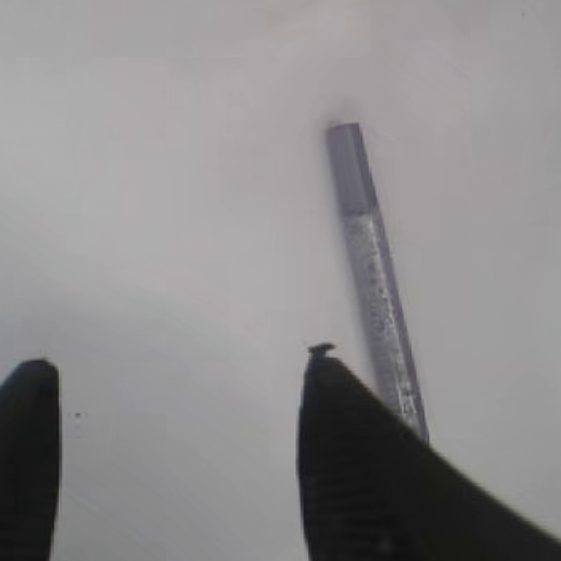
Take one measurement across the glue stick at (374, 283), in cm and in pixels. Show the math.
Physical span ≈ 1.5 cm
Edges: (354, 288), (396, 279)
Span in pixels = √((396 - 354)² + (288 - 279)²) = 43 px
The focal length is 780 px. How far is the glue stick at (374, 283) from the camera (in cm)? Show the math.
Depth = focal length × physical span / span in pixels = 780 × 1.5 / 43 = 27.2 cm
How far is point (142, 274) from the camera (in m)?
0.27
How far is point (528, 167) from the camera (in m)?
0.32
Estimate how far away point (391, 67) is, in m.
0.30
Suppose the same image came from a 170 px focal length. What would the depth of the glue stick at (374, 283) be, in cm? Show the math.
Depth = focal length × physical span / span in pixels = 170 × 1.5 / 43 = 5.9 cm
